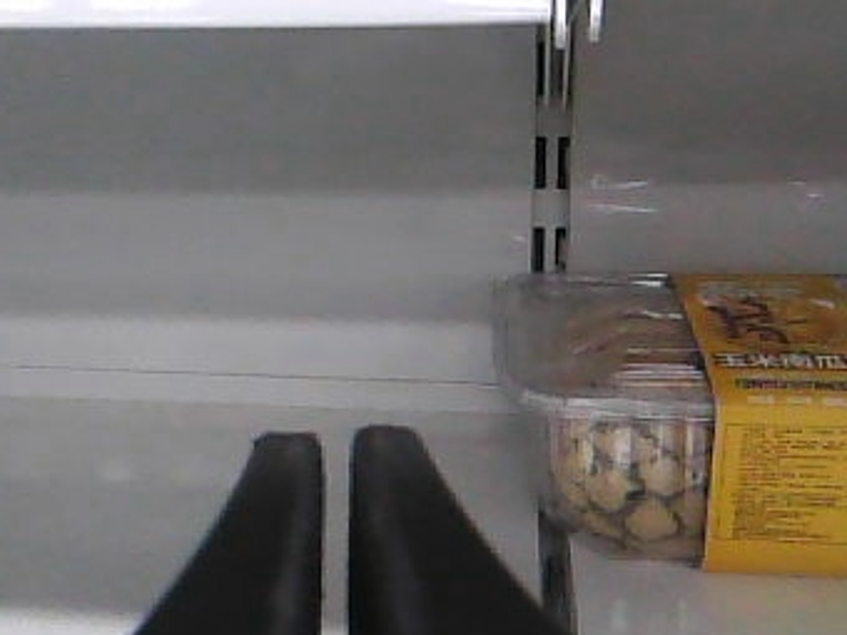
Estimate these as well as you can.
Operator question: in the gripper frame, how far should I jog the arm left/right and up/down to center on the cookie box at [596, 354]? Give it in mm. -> Right by 121 millimeters / down by 179 millimeters
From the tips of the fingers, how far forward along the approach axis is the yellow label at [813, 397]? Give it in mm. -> Around 325 millimeters
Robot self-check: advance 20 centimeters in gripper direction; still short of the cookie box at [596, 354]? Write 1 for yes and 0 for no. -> 1
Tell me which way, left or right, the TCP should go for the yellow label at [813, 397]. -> Right
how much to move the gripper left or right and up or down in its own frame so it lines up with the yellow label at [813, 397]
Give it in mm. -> Right by 192 millimeters / down by 167 millimeters
